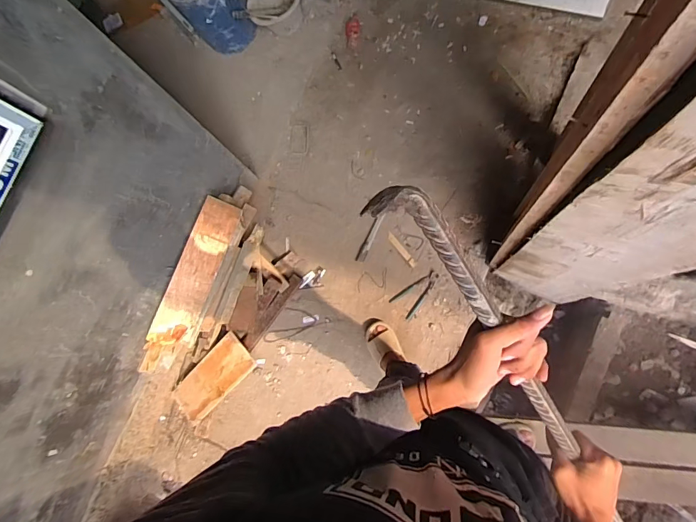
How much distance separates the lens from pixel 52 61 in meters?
0.90

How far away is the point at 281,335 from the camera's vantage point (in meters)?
1.73

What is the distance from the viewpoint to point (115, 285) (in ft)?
4.07

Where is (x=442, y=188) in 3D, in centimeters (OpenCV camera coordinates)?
(41.3, -32.0, 175.6)

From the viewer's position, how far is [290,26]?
1.99 meters

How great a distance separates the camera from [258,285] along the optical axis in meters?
1.64

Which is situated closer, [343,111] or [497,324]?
[497,324]

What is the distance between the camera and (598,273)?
114.4 cm

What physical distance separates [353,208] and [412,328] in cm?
59.5

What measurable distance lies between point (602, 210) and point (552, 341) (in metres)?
1.95

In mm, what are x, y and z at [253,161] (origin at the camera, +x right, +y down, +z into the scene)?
(-443, -464, 1873)

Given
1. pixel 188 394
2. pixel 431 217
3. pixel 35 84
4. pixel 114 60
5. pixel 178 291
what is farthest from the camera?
pixel 188 394

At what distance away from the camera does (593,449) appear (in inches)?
22.01

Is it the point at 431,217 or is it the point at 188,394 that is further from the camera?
the point at 188,394

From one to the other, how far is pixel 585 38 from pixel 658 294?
46.23 inches

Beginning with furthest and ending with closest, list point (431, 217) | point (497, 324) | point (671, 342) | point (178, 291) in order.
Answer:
1. point (671, 342)
2. point (178, 291)
3. point (497, 324)
4. point (431, 217)

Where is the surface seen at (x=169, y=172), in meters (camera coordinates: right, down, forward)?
(-0.592, -0.293, 1.327)

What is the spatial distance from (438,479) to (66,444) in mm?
1371

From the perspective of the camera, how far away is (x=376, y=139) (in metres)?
1.88

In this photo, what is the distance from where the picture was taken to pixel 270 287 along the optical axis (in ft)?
5.56

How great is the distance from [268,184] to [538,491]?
1592mm

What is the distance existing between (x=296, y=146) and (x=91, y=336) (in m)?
1.18
